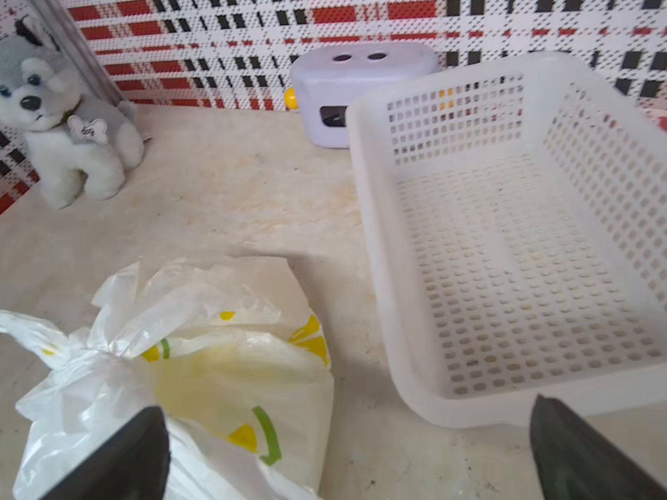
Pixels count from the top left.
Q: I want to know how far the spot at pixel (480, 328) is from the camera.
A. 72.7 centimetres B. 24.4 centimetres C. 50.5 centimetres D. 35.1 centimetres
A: D
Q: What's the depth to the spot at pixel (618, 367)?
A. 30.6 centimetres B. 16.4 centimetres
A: A
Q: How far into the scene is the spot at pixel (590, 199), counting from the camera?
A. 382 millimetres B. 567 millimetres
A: A
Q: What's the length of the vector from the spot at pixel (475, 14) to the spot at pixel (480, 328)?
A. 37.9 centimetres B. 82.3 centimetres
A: A
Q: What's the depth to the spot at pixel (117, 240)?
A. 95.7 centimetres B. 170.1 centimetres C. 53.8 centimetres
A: C
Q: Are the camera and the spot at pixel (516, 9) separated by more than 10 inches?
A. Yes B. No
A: A
